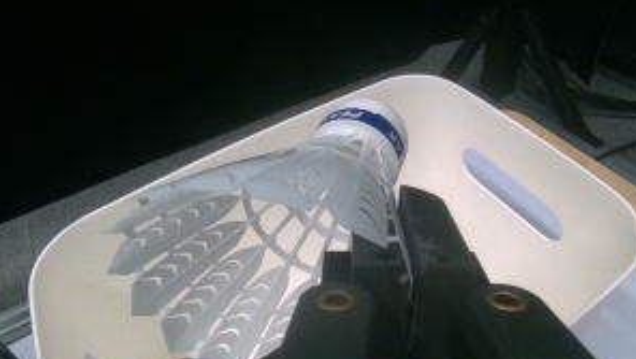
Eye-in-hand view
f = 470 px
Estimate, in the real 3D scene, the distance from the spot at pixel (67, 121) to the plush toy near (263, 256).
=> I don't see the plush toy anywhere in the frame.
Please report the distance between the lens and the spot at pixel (538, 56).
=> 1325 mm
How far from the camera would you say the bin near (581, 211) is?
=> 235 mm
